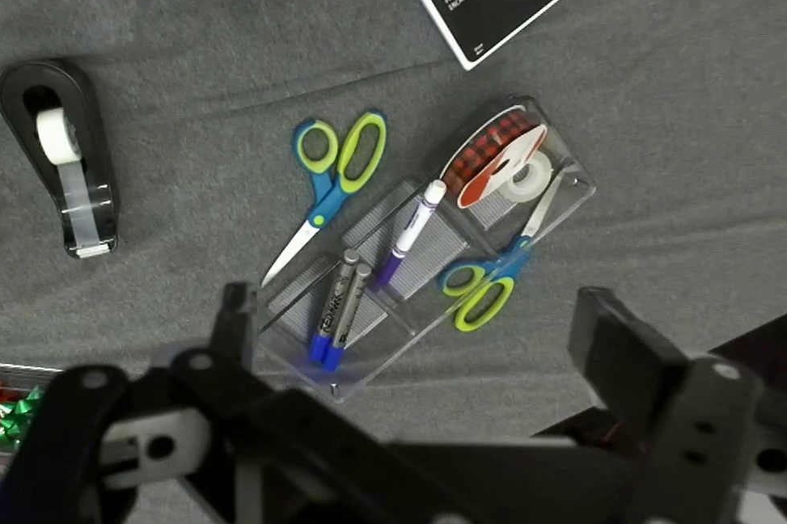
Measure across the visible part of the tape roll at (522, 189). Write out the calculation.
Real size: about 5.1 cm
Edge pixels: (511, 200), (550, 161)
Size in the image = sqrt((550 - 511)^2 + (200 - 161)^2) = 55 px
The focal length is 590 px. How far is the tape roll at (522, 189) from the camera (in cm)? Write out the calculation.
Distance = focal length * real size / size in the image = 590 * 5.1 / 55 = 54.7 cm
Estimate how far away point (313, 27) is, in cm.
50.9
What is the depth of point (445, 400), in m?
0.725
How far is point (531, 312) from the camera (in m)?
0.685
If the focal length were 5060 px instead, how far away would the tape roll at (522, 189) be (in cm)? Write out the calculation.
Distance = focal length * real size / size in the image = 5060 * 5.1 / 55 = 469.2 cm
